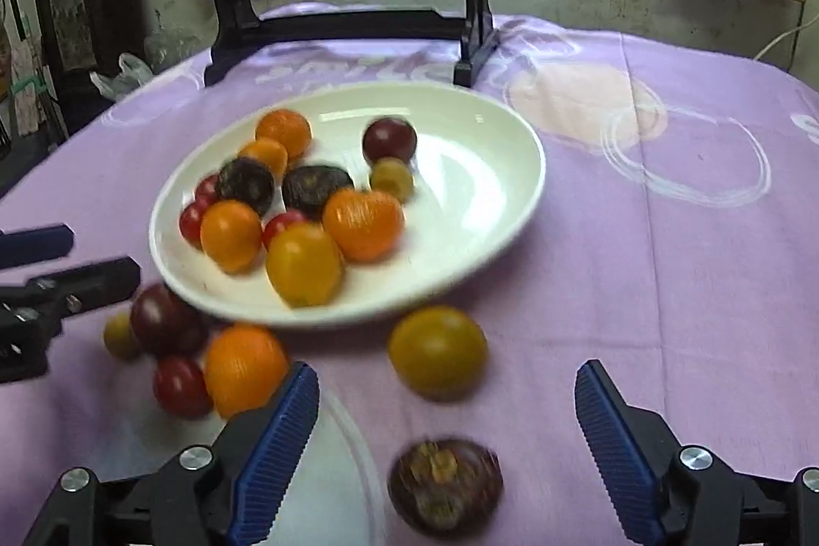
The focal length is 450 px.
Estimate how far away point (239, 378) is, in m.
0.162
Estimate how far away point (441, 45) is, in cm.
50.5
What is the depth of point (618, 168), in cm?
30.9
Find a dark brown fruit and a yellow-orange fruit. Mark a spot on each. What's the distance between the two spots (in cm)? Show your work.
Dark brown fruit: at (444, 484), depth ≈ 14.1 cm
Yellow-orange fruit: at (437, 350), depth ≈ 17.7 cm
Gap across the image ≈ 4.1 cm
Depth gap = 17.7 − 14.1 = 3.6 cm
Distance = √(gap across the image² + depth gap²) = √(4.1² + 3.6²) = 5.5 cm
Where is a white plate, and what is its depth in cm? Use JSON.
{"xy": [491, 185], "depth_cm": 28.5}
